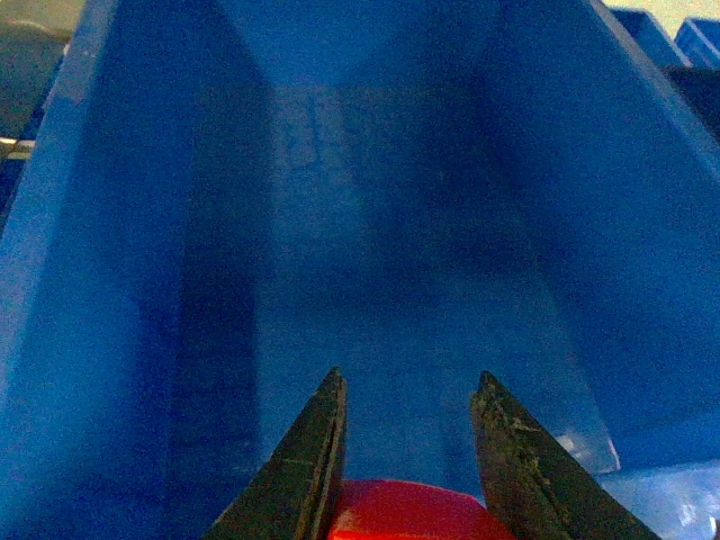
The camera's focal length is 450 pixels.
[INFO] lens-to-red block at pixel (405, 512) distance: 7.2 centimeters
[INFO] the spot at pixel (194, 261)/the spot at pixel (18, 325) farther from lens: The spot at pixel (194, 261)
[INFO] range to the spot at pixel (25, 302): 15.9 centimeters
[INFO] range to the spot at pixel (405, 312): 35.9 centimeters
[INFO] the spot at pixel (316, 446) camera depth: 7.3 centimeters
